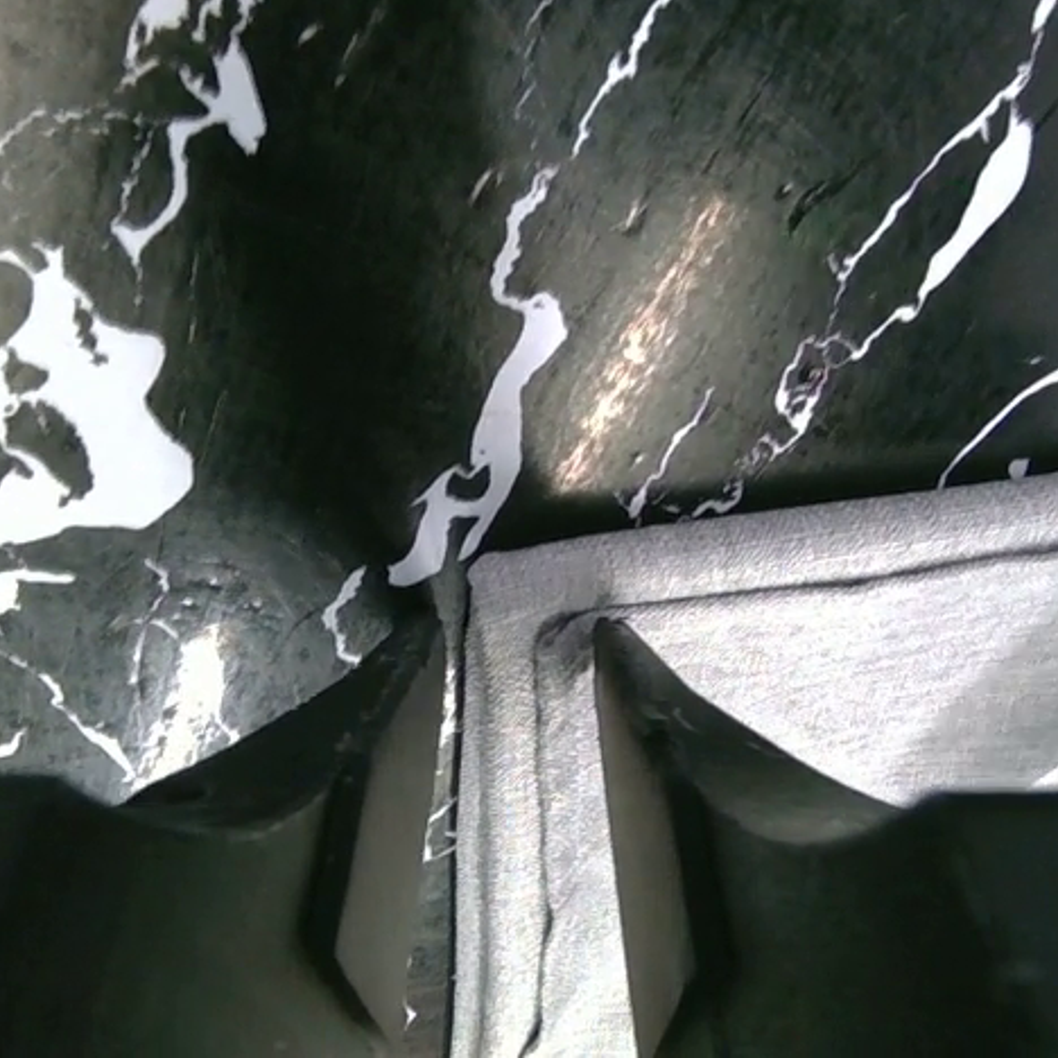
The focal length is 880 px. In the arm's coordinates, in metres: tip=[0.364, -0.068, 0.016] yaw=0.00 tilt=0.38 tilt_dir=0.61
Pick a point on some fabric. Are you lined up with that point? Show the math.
Fabric: at (1045, 629)
Going straight down, the gripper lands at: (516, 637)
Error right in the image: about 0.122 m
Error up in the image: about -0.030 m
Image right, in the arm's axes = (cos(yaw), sin(yaw)) = (cos(0.00), sin(0.00)) = (1.000, 0.000)
Image up, in the arm's axes = (-sin(yaw), cos(yaw)) = (0.000, 1.000)
Move = error right * image right + error up * image up = 0.122 * (1.000, 0.000) + (-0.030) * (0.000, 1.000) = (0.122, -0.030) m
Goal = tip + move = (0.364, -0.068) + (0.122, -0.030) = (0.486, -0.098) m
Length of the move = sqrt(0.122^2 + (-0.030)^2) = 0.126 m
Lined up (within 0.02 m)? 0.126 >= 0.02, so no
